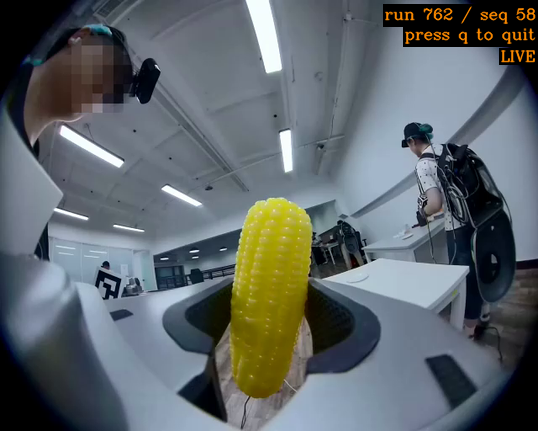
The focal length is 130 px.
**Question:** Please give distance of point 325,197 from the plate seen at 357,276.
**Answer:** 3.45 m

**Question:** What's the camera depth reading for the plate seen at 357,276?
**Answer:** 0.78 m

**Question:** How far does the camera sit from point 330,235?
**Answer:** 5.57 m

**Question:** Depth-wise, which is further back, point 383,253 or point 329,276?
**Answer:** Point 329,276

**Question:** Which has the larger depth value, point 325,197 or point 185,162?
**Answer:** Point 325,197

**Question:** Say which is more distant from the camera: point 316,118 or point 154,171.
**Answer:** Point 154,171

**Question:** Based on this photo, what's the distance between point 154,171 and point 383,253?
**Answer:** 6.08 m

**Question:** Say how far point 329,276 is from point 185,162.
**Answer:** 4.94 m

